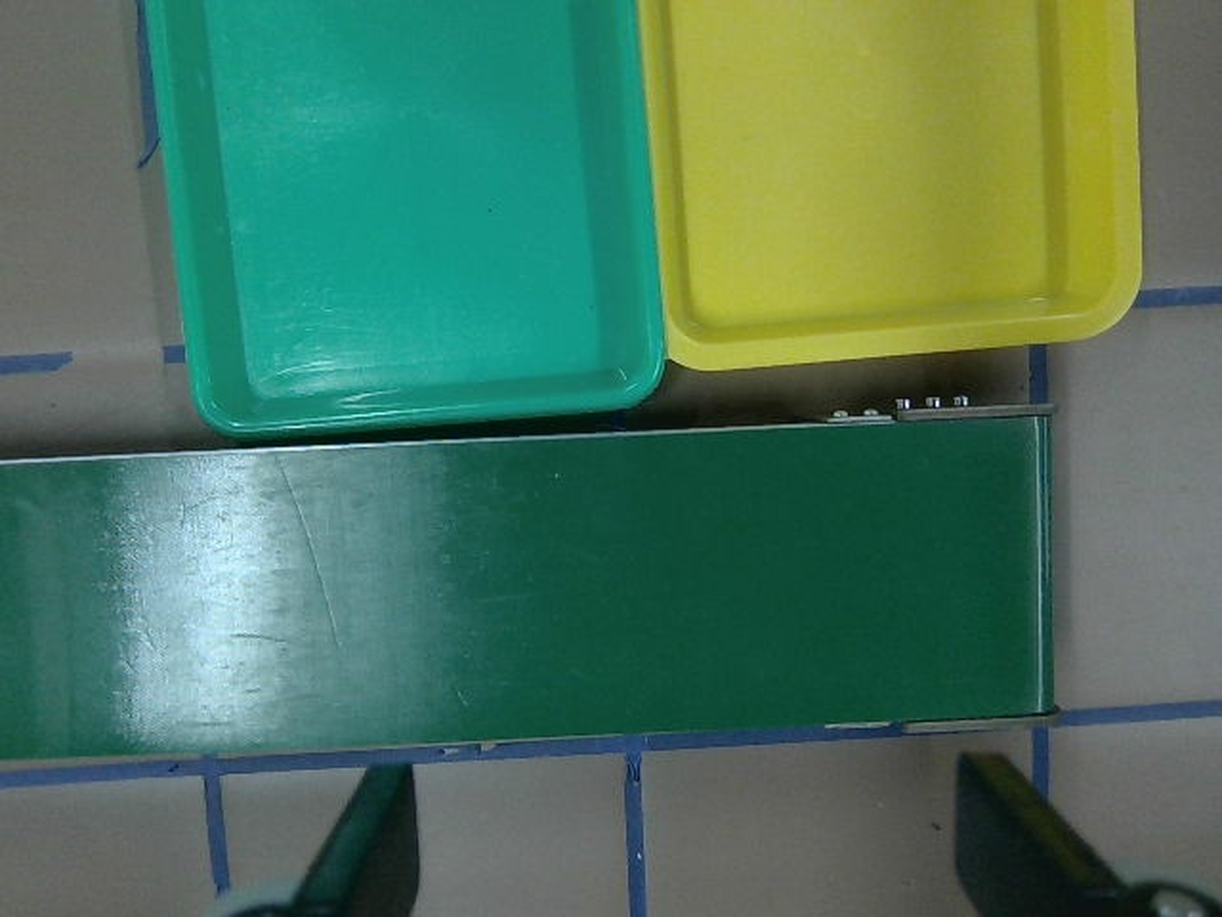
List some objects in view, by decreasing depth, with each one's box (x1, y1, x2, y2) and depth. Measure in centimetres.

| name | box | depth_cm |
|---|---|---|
| yellow plastic tray | [640, 0, 1140, 369] | 48.7 |
| green plastic tray | [147, 0, 664, 436] | 48.4 |

